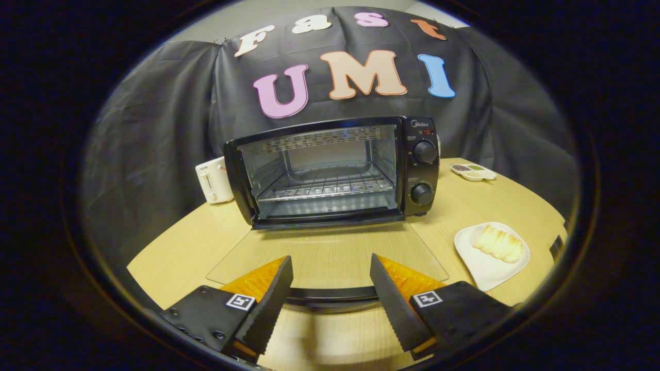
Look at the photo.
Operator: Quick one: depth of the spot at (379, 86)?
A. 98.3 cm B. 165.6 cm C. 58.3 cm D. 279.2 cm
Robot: C
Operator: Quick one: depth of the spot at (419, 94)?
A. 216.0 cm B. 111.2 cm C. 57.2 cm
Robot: C
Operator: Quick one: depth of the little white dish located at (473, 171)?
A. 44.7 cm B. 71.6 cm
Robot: A
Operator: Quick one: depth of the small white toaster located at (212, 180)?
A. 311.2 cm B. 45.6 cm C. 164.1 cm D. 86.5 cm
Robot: B
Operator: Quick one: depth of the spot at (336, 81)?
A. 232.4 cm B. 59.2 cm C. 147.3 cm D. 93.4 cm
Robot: B
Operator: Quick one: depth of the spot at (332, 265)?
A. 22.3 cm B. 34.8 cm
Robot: A
